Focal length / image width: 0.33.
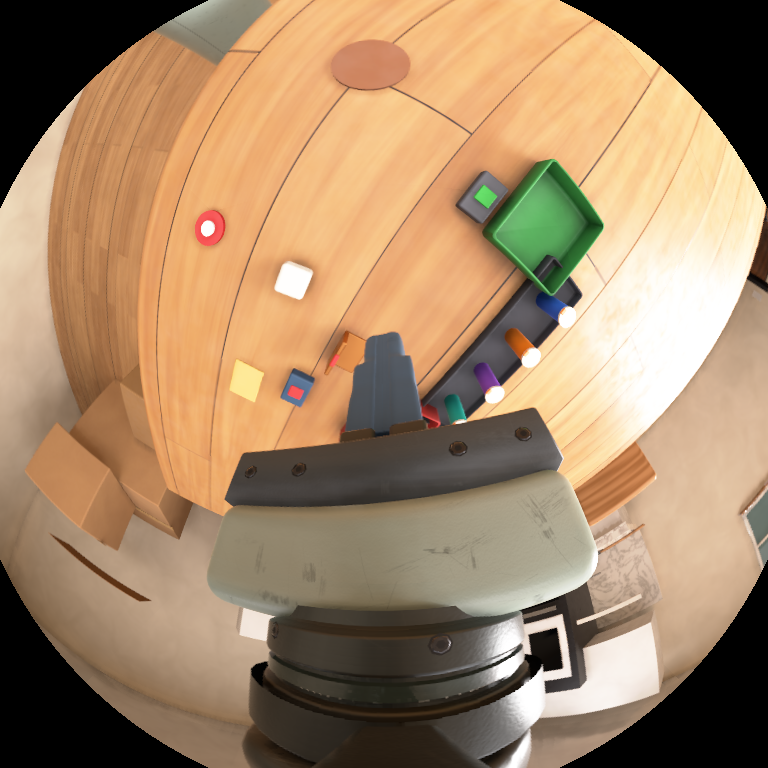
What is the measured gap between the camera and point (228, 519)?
54 millimetres

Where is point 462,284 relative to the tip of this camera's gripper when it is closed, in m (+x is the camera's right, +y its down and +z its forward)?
(0.091, -0.100, 0.124)

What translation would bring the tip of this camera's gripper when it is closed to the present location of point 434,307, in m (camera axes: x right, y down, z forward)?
(0.059, -0.075, 0.143)

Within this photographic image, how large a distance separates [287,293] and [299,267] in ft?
0.107

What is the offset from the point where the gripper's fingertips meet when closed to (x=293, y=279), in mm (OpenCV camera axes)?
(-101, -96, 98)

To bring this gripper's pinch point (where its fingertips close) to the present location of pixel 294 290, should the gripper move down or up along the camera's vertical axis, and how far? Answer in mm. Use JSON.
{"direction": "up", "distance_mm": 86}

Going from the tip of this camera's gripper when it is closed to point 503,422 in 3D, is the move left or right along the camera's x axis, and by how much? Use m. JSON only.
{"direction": "right", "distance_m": 0.030}

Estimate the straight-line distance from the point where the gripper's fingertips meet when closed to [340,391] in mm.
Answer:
232

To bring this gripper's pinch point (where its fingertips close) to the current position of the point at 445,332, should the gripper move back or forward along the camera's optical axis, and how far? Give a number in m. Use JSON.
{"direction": "forward", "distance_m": 0.163}

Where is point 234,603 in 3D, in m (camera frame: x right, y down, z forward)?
(-0.036, 0.054, 0.038)

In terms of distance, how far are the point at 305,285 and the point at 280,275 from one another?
0.031 meters

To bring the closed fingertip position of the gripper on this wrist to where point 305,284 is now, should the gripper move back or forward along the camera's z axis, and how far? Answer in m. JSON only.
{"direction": "forward", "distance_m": 0.104}

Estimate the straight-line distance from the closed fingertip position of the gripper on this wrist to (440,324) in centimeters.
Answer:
18.0

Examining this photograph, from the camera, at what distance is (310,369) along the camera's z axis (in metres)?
0.349

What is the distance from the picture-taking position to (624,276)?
0.242 meters

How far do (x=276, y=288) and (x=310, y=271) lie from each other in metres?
0.043

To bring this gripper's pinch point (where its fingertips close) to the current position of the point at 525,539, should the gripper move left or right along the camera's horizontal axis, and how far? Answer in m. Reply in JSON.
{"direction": "right", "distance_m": 0.025}

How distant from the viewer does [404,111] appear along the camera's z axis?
153 millimetres

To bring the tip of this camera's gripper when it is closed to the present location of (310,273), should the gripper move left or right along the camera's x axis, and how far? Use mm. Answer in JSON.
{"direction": "left", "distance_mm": 82}

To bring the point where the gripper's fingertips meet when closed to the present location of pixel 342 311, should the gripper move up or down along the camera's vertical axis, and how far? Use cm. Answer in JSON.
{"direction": "up", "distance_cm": 7.0}
